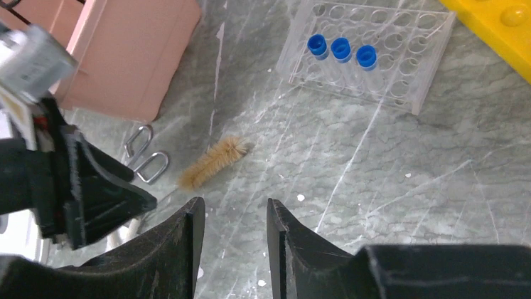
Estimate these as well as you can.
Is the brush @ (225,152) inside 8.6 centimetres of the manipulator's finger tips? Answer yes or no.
No.
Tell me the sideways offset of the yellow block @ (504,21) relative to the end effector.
Maybe 20.4 centimetres to the right.
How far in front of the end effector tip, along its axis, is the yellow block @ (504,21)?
I'd say 15.9 centimetres.
